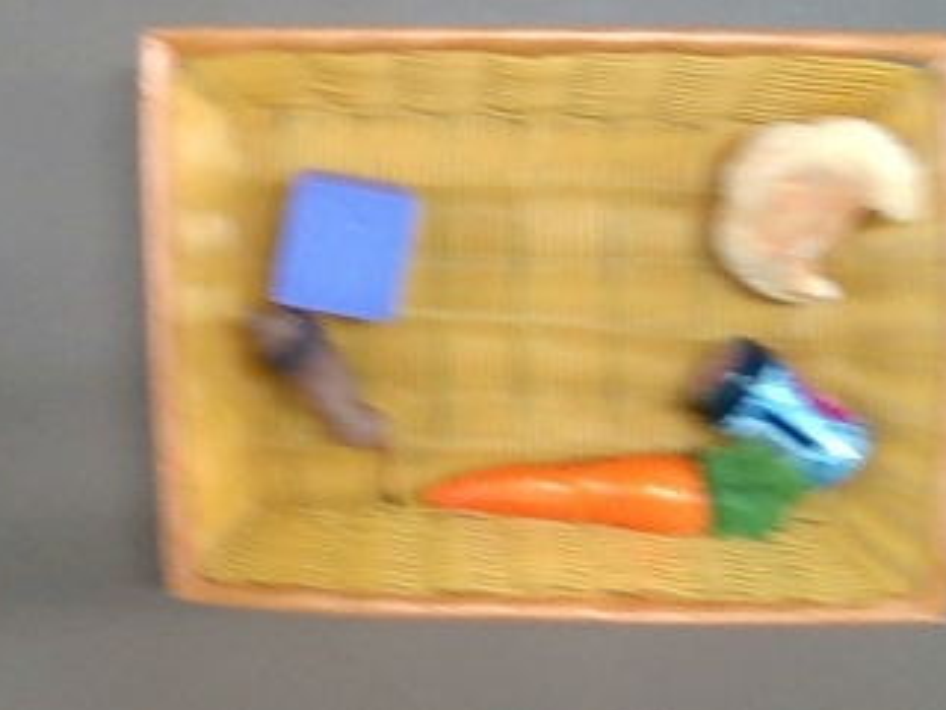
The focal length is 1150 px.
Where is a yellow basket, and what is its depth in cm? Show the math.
Pixel: (566, 306)
Endpoints: (561, 31), (561, 613)
Apparent span = 613 - 31 = 582 px
Actual span: about 26.9 cm
Distance = focal length * actual span / apparent span = 1150 * 26.9 / 582 = 53.2 cm
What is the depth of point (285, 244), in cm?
54.7
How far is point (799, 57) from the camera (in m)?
0.495
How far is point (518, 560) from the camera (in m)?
0.561
